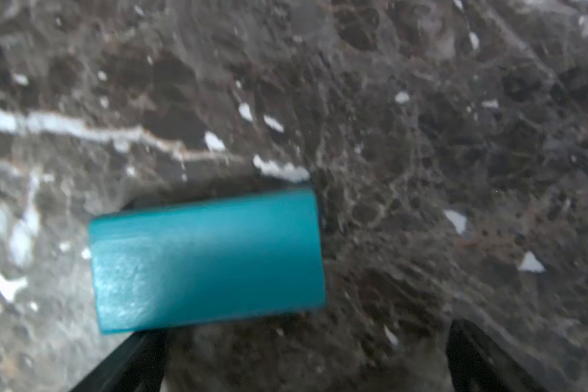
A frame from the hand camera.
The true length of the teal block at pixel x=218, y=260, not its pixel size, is 5.9 centimetres.
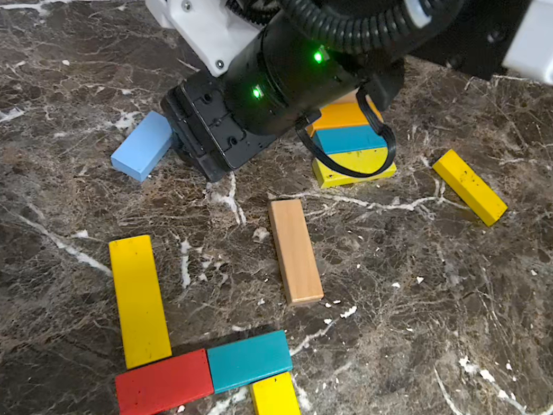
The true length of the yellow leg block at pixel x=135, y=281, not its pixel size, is 8.9 centimetres.
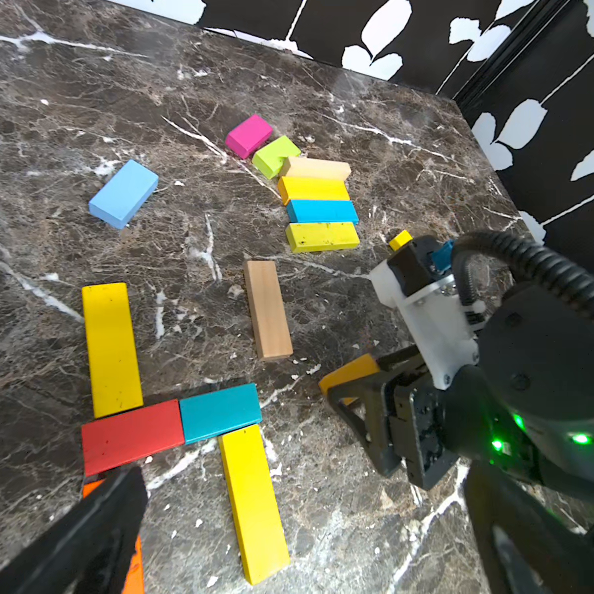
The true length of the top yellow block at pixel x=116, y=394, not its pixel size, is 9.0 centimetres.
